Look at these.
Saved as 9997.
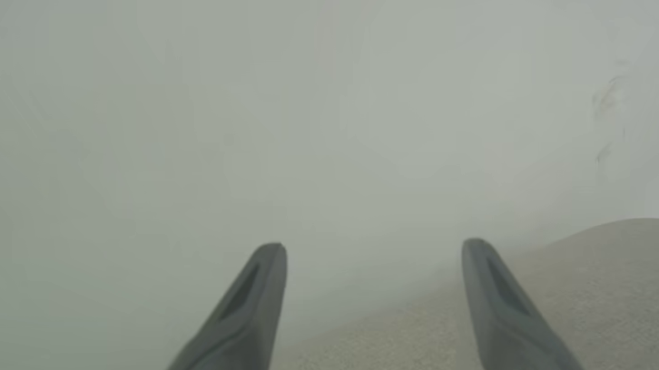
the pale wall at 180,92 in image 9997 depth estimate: 38 cm.
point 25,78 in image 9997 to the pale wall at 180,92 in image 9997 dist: 10 cm.
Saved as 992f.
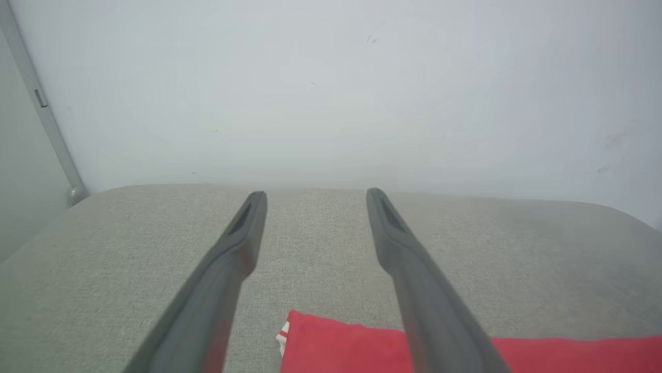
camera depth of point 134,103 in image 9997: 37 cm.
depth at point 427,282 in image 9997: 56 cm.
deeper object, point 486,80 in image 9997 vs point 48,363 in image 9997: Point 486,80 in image 9997.
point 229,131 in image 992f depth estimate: 58 cm.
